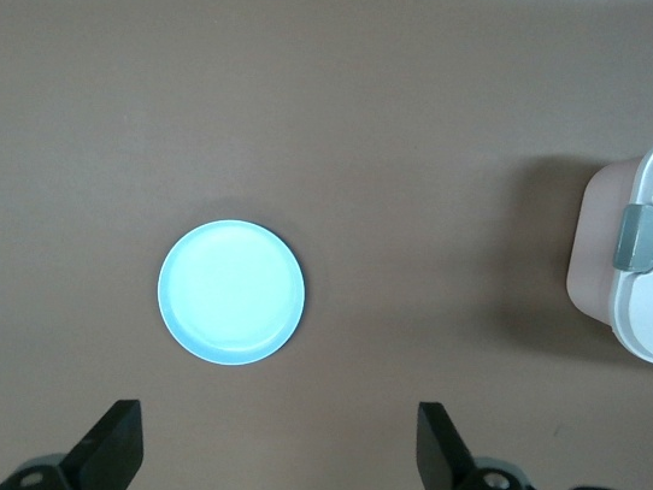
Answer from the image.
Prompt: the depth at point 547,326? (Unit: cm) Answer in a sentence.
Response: Point 547,326 sits about 62.0 centimetres away.

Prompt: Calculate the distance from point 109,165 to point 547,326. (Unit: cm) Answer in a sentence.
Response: My estimate is 60.6 centimetres.

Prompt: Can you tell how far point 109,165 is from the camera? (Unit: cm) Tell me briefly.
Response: Close to 58.6 centimetres.

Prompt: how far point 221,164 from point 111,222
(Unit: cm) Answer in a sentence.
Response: It comes to 16.1 centimetres.

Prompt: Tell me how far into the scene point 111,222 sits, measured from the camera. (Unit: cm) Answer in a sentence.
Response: It's about 59.2 centimetres away.

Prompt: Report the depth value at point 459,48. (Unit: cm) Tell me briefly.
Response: Maybe 58.9 centimetres.

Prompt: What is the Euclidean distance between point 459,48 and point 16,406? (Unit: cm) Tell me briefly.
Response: 74.6 centimetres or so.

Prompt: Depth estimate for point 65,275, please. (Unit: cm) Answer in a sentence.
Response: It's 59.5 centimetres away.

